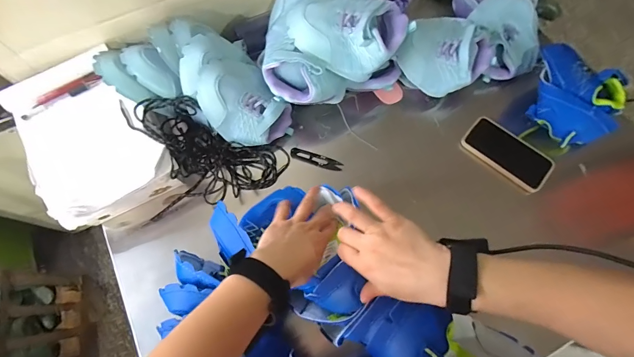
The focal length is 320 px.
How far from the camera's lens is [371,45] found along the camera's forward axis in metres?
0.541

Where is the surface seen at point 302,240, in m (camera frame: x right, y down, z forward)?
(-0.017, 0.071, 0.367)

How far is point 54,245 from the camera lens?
1.279 metres

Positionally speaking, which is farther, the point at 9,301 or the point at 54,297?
the point at 54,297

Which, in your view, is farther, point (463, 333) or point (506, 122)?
point (506, 122)

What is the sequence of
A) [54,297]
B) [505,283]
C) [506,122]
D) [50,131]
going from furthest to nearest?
[54,297]
[506,122]
[50,131]
[505,283]

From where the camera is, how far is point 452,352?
0.463 m

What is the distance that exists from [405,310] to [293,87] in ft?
1.336

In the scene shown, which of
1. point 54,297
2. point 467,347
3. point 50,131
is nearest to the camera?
point 467,347

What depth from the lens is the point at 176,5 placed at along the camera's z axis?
61.1 centimetres

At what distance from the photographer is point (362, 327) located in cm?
39.6

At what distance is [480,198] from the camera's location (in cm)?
73.2

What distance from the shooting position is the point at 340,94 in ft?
1.905

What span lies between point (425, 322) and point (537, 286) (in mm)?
126

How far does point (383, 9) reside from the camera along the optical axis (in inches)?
21.71

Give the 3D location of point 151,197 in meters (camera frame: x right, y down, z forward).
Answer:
(-0.295, 0.034, 0.570)

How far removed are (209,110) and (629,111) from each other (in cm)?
226.3

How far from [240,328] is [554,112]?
2.062ft

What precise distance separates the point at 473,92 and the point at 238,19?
0.524 meters

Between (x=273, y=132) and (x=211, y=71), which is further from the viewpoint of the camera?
(x=273, y=132)

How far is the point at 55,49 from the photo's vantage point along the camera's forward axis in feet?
1.834

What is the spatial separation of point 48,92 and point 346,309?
615 mm

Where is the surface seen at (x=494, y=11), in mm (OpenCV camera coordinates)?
(359, -338, 646)
